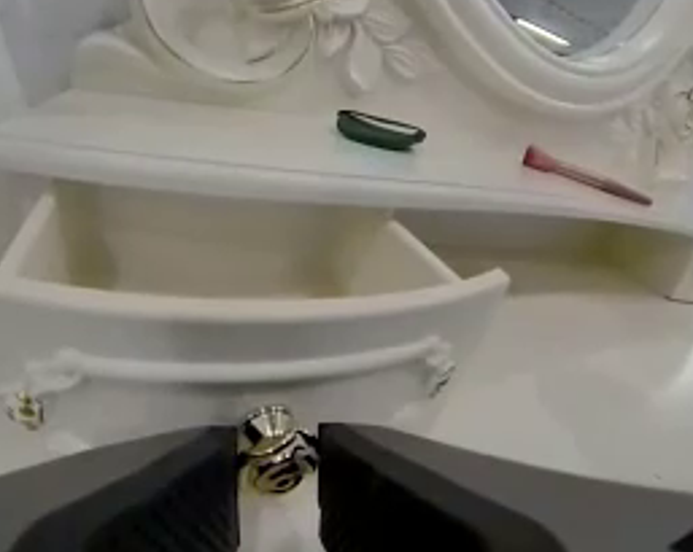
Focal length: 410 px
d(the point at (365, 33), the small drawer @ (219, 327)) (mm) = 239
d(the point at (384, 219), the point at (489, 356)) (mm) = 123
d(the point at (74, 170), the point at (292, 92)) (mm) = 175
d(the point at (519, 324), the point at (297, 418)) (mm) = 220
